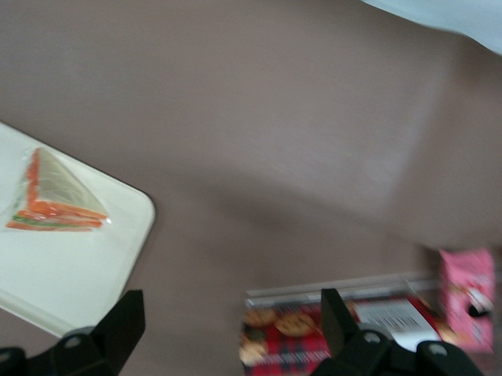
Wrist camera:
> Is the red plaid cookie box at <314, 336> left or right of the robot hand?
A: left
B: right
B
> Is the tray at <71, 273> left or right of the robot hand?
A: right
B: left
B
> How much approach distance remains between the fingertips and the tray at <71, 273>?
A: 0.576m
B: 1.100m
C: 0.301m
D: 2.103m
C
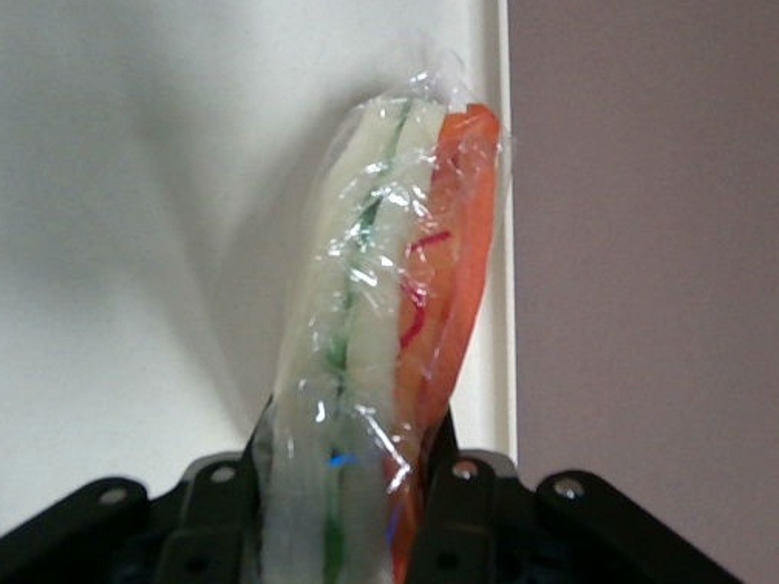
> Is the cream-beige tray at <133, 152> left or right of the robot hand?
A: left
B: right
A
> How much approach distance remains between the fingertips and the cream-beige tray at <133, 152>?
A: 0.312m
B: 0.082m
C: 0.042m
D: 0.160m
C
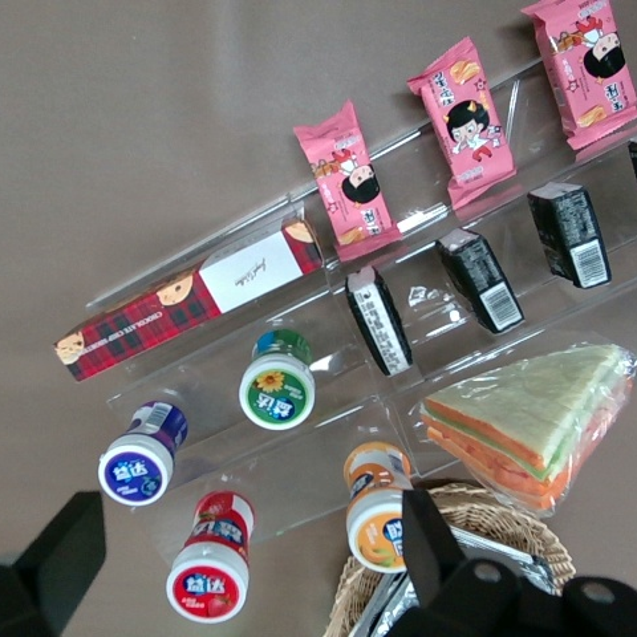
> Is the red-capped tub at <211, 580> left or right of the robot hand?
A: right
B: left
B
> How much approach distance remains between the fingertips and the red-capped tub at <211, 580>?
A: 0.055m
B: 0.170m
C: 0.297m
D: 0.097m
B
